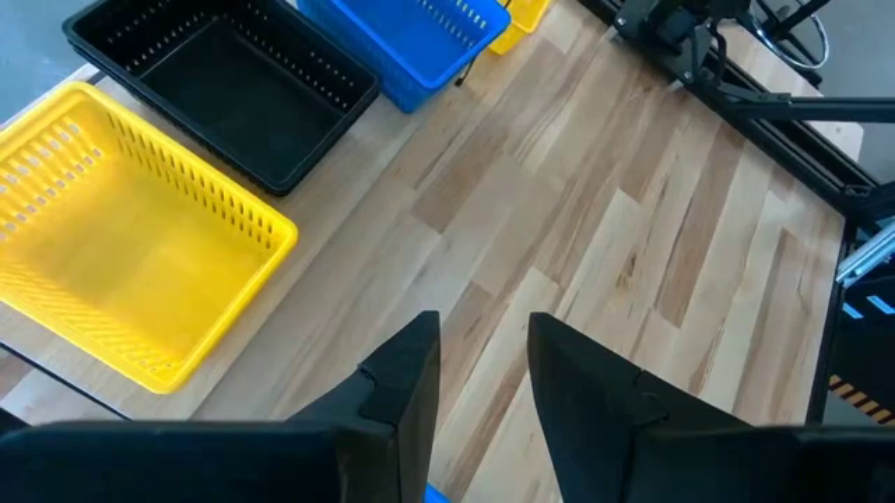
<question>What forward advance puts the fingertips level with the blue basket at pixel 417,39? Roughly is fine.</question>
<answer>386 mm</answer>
<question>Compute the displacement from the fingertips to the black basket at pixel 228,62 in the end-effector frame. Roughly is fine.</question>
<answer>left 203 mm, up 81 mm and forward 323 mm</answer>
<question>Looking at the image, how far left or right of the fingertips is the yellow basket at pixel 144,246? Roughly is fine.</question>
<answer>left 245 mm</answer>
<question>Could you tell me the side and height adjustment to line the gripper up with the blue basket at pixel 417,39? Roughly is fine.</question>
<answer>left 44 mm and up 103 mm</answer>
